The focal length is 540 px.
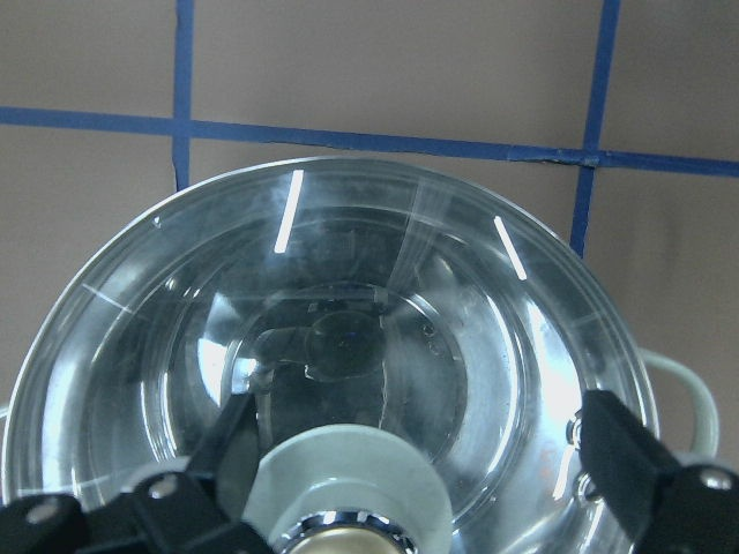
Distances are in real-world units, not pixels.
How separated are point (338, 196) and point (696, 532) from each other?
15.0cm

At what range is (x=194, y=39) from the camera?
29.8 cm

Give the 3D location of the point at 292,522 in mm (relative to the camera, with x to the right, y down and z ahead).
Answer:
(-23, 66, 144)

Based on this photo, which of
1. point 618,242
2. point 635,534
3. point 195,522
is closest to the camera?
point 195,522

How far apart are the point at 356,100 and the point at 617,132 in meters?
0.156

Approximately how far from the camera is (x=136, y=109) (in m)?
0.303

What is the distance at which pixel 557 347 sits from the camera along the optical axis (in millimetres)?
221

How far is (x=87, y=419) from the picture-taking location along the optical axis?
20.8cm

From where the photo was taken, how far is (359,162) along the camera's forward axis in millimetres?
191

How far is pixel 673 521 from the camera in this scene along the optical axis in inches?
3.31

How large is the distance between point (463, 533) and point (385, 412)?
7.3cm

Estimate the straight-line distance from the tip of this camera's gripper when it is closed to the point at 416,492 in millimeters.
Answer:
28

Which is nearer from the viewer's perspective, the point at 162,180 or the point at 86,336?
the point at 86,336

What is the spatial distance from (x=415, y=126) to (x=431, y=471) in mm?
206

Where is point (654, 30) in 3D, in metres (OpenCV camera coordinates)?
(0.160, -0.142, 0.312)

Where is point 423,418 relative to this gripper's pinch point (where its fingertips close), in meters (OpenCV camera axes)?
(0.013, 0.041, 0.140)

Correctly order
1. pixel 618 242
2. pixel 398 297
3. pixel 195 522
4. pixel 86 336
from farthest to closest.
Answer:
pixel 618 242, pixel 398 297, pixel 86 336, pixel 195 522

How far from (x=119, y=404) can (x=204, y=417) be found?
57 mm

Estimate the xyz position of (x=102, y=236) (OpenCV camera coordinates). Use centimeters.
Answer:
(-16.2, -2.3, 31.6)

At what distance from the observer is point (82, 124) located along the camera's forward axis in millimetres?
302

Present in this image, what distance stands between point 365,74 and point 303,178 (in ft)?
0.462

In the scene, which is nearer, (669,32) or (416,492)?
(416,492)

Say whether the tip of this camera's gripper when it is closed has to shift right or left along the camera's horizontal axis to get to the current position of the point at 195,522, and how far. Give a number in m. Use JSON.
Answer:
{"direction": "left", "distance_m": 0.041}

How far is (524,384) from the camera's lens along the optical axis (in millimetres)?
255

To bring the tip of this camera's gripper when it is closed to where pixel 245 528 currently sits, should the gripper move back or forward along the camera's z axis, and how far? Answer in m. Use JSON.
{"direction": "back", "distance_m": 0.078}

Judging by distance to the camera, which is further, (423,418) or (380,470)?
(423,418)

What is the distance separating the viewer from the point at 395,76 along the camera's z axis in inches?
12.13
